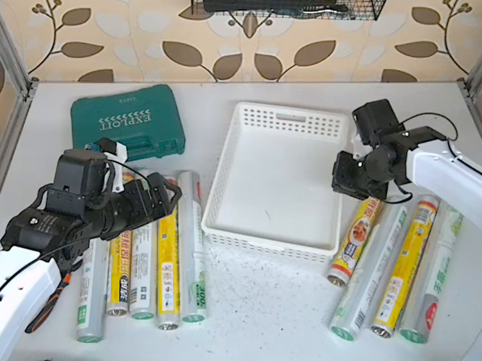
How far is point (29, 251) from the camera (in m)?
0.519
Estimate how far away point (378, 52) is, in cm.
118.6
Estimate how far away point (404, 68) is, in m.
1.234
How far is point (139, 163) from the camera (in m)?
1.064
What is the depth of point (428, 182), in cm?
63.8
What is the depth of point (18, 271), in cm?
49.8
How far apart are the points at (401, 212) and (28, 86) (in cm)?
96.7
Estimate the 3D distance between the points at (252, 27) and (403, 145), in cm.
56.3
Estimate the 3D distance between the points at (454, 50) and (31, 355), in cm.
115.7
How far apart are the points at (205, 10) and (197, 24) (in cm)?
22.6
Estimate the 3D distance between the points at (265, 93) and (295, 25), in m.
0.209
